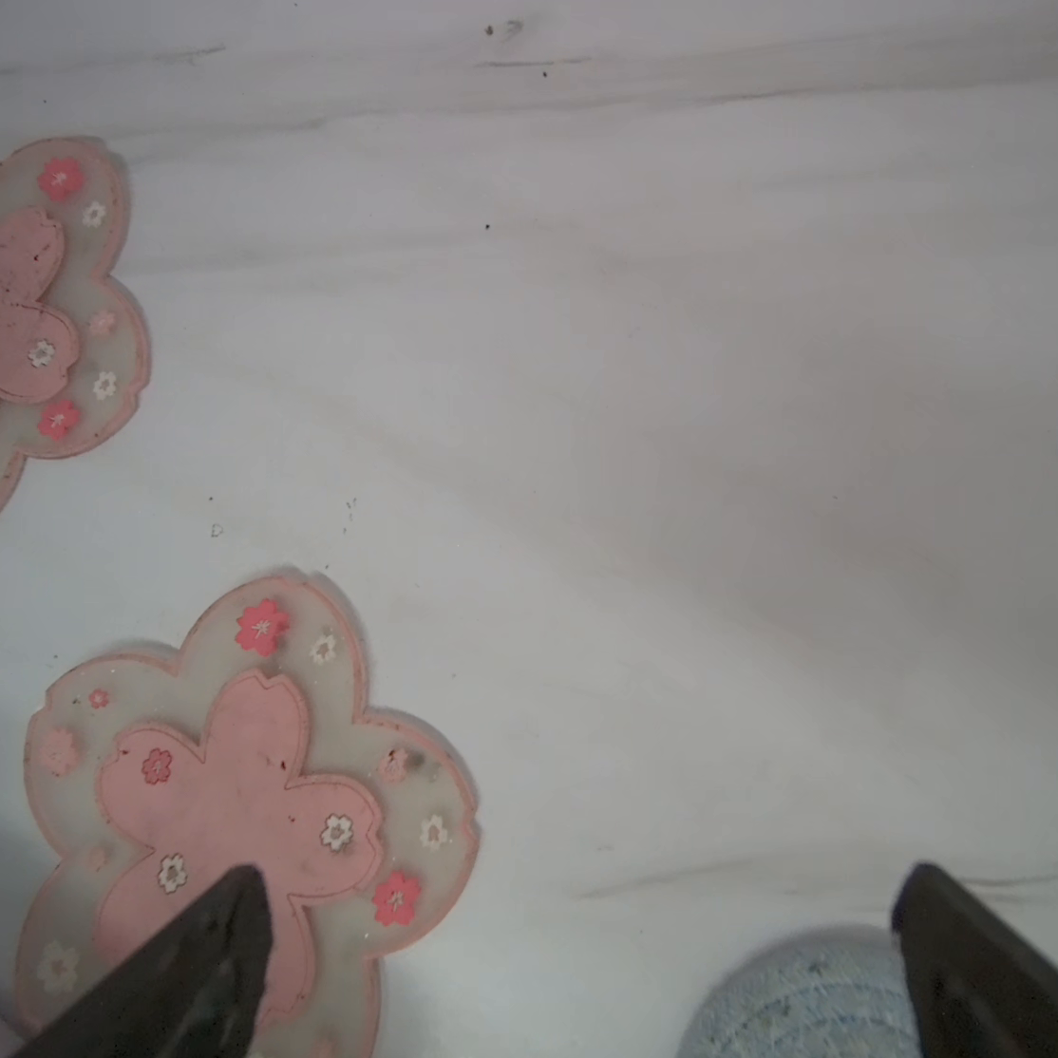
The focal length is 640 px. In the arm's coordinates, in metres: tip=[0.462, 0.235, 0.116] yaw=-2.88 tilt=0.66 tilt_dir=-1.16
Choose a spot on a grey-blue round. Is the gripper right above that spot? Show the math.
Grey-blue round: pixel (793, 1046)
Where the gripper would land: (607, 781)
Gap right in the image ~ 0.051 m
Gap up in the image ~ -0.065 m
Image right, in the arm's axes = (cos(yaw), sin(yaw)) = (cos(-2.88), sin(-2.88)) = (-0.966, -0.259)
Image up, in the arm's axes = (-sin(yaw), cos(yaw)) = (0.259, -0.966)
Move = gap right * image right + gap up * image up = 0.051 * (-0.966, -0.259) + (-0.065) * (0.259, -0.966) = (-0.066, 0.050) m
New position = tip + move = (0.462, 0.235) + (-0.066, 0.050) = (0.396, 0.285) m
Length of the move = sqrt((-0.066)**2 + 0.050**2) = 0.083 m
Lined up (within 0.02 m)? 0.083 >= 0.02, so no
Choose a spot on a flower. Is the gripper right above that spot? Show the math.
Flower: pixel (240, 820)
Where the gripper would land: (607, 781)
Gap right in the image ~ -0.119 m
Gap up in the image ~ -0.014 m
Image right, in the arm's axes = (cos(yaw), sin(yaw)) = (cos(-2.88), sin(-2.88)) = (-0.966, -0.259)
Image up, in the arm's axes = (-sin(yaw), cos(yaw)) = (0.259, -0.966)
Move = gap right * image right + gap up * image up = -0.119 * (-0.966, -0.259) + (-0.014) * (0.259, -0.966) = (0.111, 0.044) m
New position = tip + move = (0.462, 0.235) + (0.111, 0.044) = (0.573, 0.279) m
Length of the move = sqrt(0.111**2 + 0.044**2) = 0.119 m
Lined up (within 0.02 m)? 0.119 >= 0.02, so no
